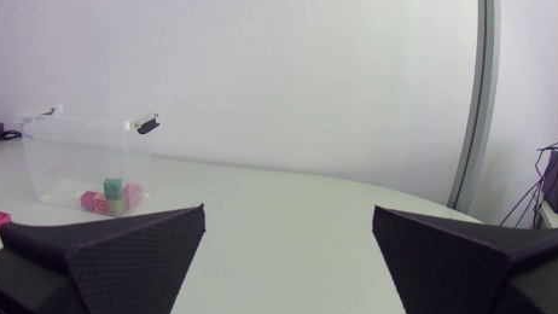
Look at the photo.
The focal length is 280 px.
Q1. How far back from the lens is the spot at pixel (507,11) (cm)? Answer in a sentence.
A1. From where the picture was taken, the spot at pixel (507,11) is about 70.3 centimeters away.

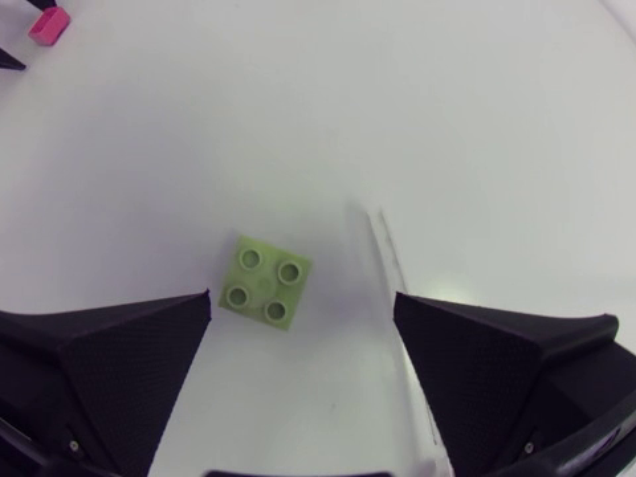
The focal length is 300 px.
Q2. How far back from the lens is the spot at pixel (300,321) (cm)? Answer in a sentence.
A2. From where the picture was taken, the spot at pixel (300,321) is about 13.6 centimeters away.

